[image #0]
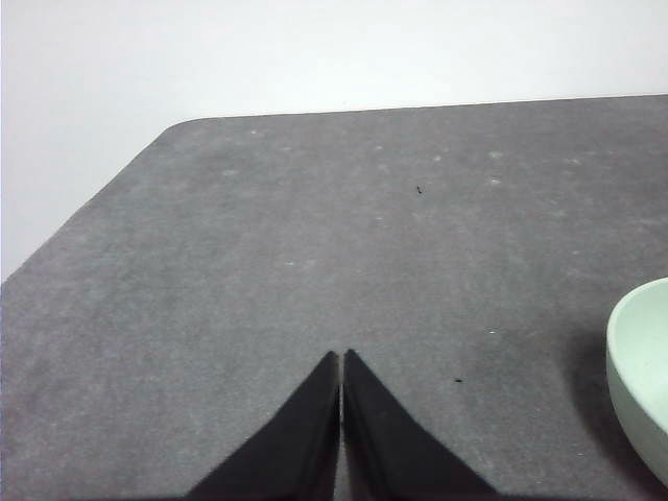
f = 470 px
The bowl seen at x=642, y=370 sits twenty-five centimetres from the camera.
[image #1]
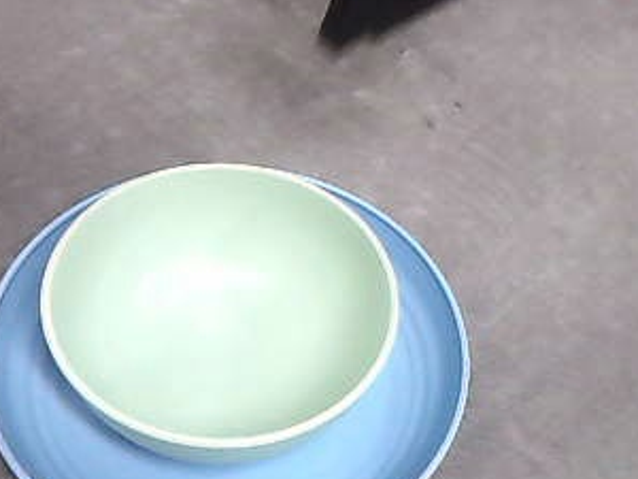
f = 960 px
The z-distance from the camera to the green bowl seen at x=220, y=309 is forty-four centimetres.
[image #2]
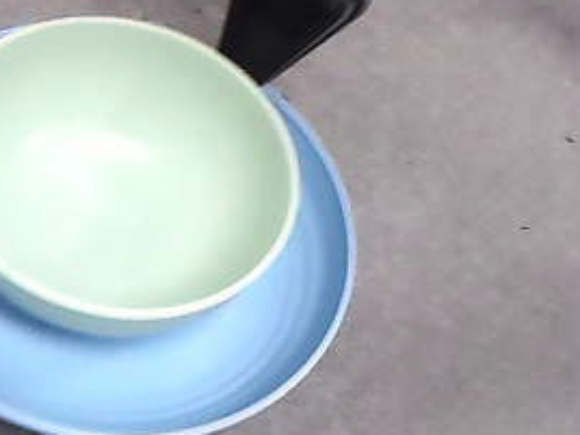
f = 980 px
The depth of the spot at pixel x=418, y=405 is forty-four centimetres.
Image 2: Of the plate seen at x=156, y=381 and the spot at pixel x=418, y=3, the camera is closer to the plate seen at x=156, y=381.
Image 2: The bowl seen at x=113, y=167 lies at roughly forty-five centimetres from the camera.
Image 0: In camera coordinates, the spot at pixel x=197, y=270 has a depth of thirty-eight centimetres.
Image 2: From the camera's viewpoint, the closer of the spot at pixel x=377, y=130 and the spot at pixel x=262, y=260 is the spot at pixel x=262, y=260.
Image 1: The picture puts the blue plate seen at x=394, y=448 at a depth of forty centimetres.
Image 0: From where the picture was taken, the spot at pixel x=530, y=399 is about twenty-five centimetres away.
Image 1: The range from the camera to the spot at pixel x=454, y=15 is sixty centimetres.
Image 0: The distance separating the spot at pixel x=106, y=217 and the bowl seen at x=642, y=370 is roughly forty-six centimetres.
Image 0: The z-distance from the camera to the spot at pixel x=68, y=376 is twenty-nine centimetres.
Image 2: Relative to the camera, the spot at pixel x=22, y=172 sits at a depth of forty-three centimetres.
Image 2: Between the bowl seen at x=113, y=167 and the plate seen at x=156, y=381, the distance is eleven centimetres.
